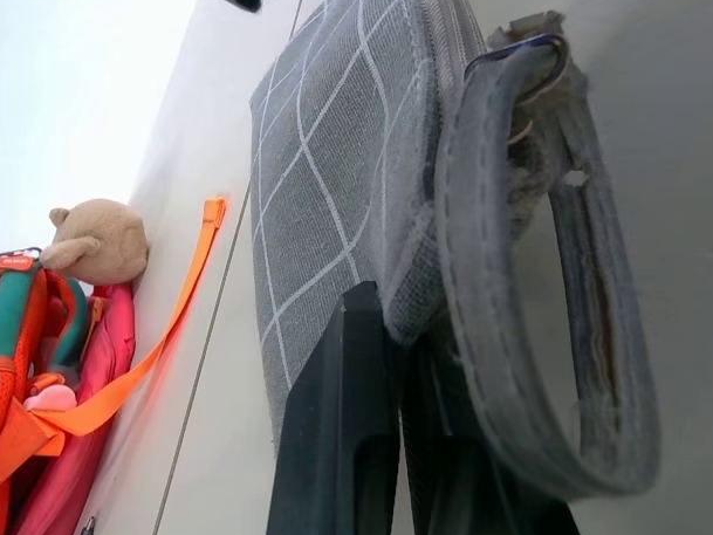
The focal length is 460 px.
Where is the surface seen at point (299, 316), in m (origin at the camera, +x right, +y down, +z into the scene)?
(-0.015, 0.013, 0.123)

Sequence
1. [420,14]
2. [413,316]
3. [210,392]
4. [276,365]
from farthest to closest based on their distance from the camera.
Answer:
[210,392], [276,365], [420,14], [413,316]

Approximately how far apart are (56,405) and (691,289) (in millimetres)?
333

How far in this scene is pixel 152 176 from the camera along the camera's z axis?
18.19 inches

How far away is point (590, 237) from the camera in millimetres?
80

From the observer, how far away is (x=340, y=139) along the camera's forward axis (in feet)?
0.404

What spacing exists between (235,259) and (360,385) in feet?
0.624

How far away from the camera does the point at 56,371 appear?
1.156 feet

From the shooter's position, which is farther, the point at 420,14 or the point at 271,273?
the point at 271,273

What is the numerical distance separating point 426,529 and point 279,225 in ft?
0.314

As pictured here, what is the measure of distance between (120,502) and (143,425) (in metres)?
0.045

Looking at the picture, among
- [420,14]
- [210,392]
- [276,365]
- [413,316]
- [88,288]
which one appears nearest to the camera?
[413,316]

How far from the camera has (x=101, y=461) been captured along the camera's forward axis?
0.311 m

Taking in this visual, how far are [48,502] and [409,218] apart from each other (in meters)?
0.339

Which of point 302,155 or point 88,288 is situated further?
point 88,288

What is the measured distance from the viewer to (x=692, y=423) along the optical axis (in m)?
0.075

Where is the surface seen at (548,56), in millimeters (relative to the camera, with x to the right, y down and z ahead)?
(28, -31, 67)

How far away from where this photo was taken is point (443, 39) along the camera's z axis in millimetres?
84

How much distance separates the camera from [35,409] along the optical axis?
0.929ft

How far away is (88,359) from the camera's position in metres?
0.338

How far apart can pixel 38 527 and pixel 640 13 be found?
398mm

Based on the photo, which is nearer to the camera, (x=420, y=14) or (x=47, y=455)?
(x=420, y=14)

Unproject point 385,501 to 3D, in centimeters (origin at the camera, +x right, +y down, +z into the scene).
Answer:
(0.4, 3.2, 6.2)
